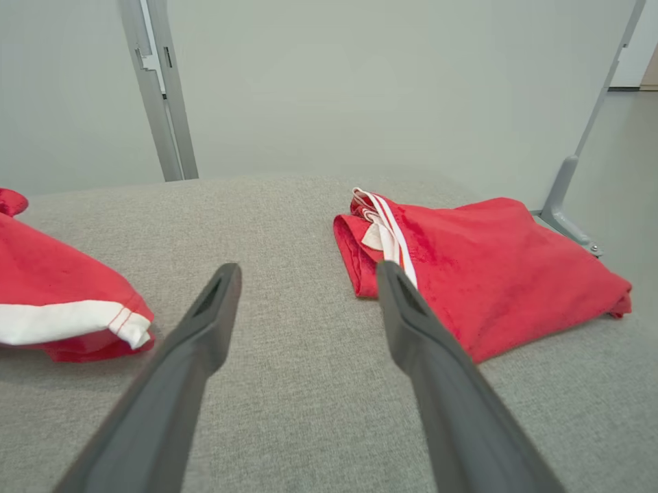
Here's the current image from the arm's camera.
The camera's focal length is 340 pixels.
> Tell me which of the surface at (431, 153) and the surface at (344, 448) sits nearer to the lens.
The surface at (344, 448)
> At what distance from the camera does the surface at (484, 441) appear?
5.9 cm
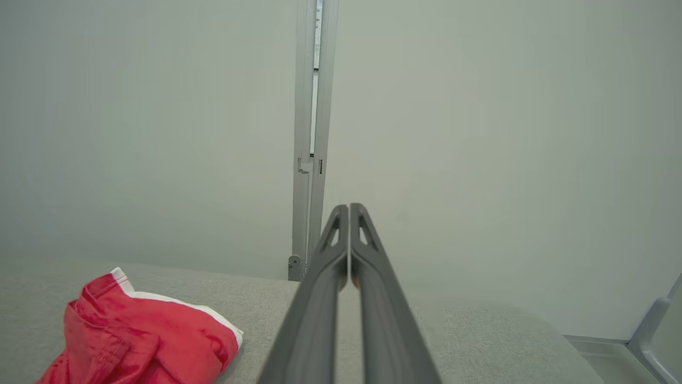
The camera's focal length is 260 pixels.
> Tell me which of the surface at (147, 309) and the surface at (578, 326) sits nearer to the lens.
The surface at (147, 309)
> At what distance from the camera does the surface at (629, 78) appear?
49.9 cm
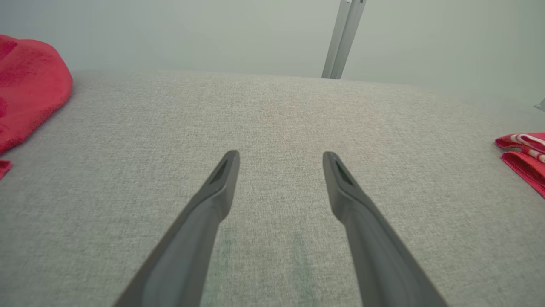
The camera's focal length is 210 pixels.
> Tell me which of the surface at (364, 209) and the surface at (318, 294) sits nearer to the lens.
The surface at (364, 209)
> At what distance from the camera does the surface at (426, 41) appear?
64.7 cm
